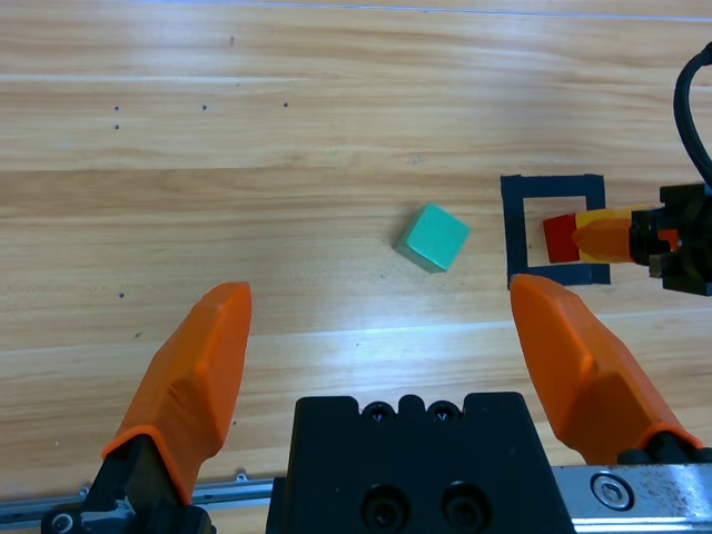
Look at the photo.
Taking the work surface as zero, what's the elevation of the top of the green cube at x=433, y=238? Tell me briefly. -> The top of the green cube at x=433, y=238 is 4.1 cm above the work surface.
